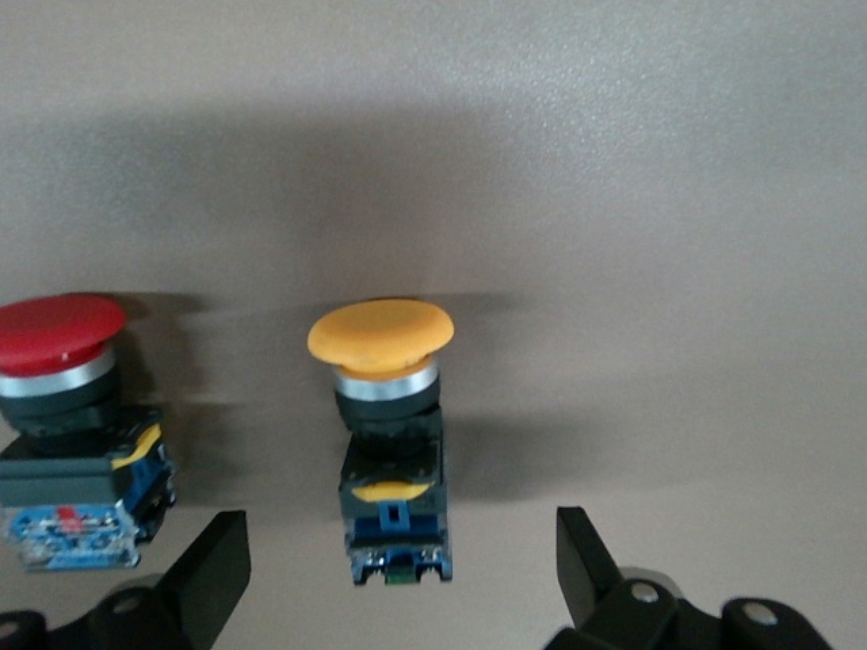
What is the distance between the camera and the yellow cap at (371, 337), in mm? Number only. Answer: 135
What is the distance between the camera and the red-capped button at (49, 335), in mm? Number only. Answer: 136
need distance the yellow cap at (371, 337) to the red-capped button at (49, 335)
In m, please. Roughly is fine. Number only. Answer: 0.08
